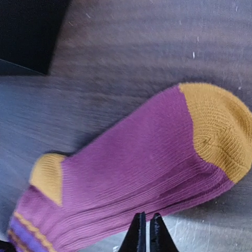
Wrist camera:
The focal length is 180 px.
In the wrist view, the vertical jog that puts the tool tip in line with the sock near (147, 152) is 26 mm up.
You point straight at the case near (16, 31) after moving 97 mm to the left and 112 mm up.
Only counting the approach direction, the sock near (147, 152) is forward of the fingertip plane by 34 mm.
